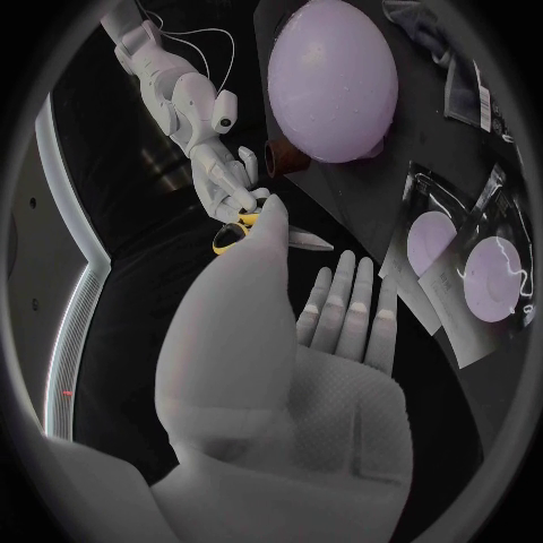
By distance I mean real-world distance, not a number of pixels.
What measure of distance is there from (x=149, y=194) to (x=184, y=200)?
0.306 m

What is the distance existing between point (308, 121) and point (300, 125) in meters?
0.011

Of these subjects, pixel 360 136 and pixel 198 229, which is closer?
pixel 360 136

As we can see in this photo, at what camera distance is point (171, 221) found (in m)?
1.094

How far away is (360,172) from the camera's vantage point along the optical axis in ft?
0.729

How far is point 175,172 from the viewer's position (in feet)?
3.064

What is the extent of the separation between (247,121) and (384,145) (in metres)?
1.171

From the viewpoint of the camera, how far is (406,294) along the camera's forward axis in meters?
0.187

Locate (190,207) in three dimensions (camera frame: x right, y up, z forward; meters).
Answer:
(-0.682, 0.428, 1.115)

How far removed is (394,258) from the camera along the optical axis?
0.202 meters

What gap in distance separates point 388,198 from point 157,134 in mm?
1336

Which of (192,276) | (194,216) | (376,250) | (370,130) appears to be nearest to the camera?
(370,130)

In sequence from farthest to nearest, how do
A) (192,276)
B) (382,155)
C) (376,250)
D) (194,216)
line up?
(194,216) > (192,276) > (376,250) > (382,155)

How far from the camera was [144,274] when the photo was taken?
87.1 cm

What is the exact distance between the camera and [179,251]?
2.974 ft

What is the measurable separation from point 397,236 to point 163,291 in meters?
0.994

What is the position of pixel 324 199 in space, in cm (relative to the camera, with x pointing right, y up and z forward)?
(12.9, 14.9, 36.2)

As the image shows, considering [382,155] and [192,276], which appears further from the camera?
[192,276]

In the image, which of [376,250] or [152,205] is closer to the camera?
[376,250]

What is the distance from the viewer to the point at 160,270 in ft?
2.783

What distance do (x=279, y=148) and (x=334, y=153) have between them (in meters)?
0.243

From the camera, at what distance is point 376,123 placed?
100mm

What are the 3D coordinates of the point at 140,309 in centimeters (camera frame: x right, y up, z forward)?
(-78.4, -17.5, 69.7)
